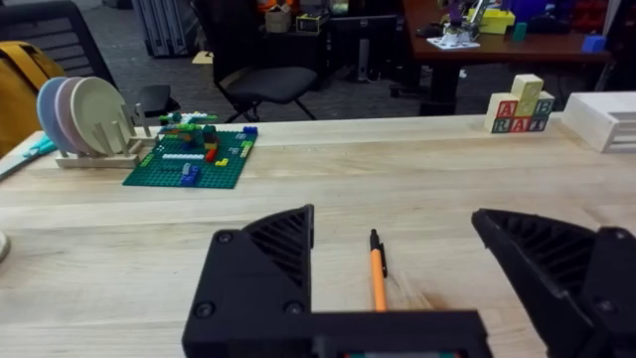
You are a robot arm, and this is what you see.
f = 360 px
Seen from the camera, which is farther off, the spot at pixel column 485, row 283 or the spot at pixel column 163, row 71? The spot at pixel column 163, row 71.
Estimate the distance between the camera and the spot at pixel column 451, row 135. 0.608 m.
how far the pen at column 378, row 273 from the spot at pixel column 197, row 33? 4.019 m.
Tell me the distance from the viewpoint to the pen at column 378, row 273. 0.353 m.
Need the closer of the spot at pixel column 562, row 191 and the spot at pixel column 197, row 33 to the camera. The spot at pixel column 562, row 191.
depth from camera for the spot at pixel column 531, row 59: 1.340 m.
